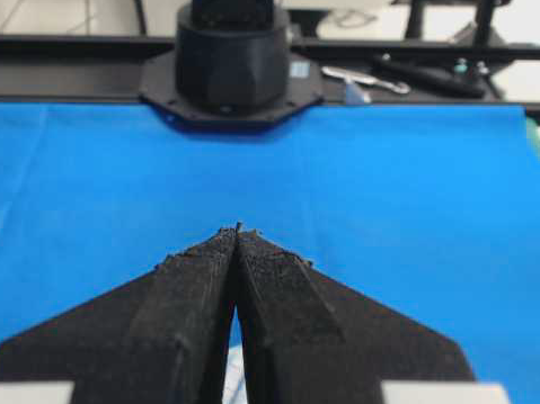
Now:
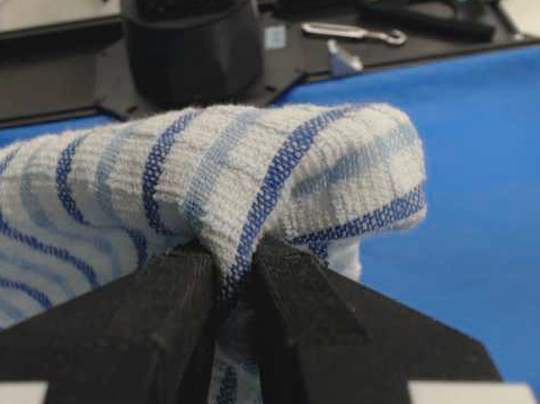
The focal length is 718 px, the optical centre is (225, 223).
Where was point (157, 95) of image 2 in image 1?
[193, 96]
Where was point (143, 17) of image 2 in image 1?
[196, 25]
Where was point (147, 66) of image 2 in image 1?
[190, 68]
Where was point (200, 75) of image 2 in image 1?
[234, 81]
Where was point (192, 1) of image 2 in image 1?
[238, 19]
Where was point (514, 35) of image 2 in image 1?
[501, 100]
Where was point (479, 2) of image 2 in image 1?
[475, 75]
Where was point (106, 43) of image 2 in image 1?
[152, 57]
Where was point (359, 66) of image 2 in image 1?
[368, 100]
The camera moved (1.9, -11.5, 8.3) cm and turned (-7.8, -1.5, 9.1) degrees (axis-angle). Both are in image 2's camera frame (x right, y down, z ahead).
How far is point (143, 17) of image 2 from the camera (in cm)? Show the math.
In image 1: (196, 25)
Lens distortion: small
With the camera's turn undone = (196, 25) rotated by (7.8, 1.5, -9.1) degrees = (173, -78)
Parallax in y = -78 − 17 = -95 px
Pixels from centre = -78 − 223 = -301 px
Depth = (focal length × move down − pixels from centre × move ahead) / parallax = (718 × (-11.5) − (-301) × 8.3) / (-95) = (-8257 − (-2498.3)) / (-95) = -5758.7 / (-95) = 60.6 cm
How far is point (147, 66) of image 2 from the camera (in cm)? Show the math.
In image 1: (190, 68)
Lens distortion: small
With the camera's turn undone = (190, 68) rotated by (7.8, 1.5, -9.1) degrees = (175, -31)
Parallax in y = -31 − 66 = -97 px
Pixels from centre = -31 − 223 = -254 px
Depth = (focal length × move down − pixels from centre × move ahead) / parallax = (718 × (-11.5) − (-254) × 8.3) / (-97) = (-8257 − (-2108.2)) / (-97) = -6148.8 / (-97) = 63.4 cm
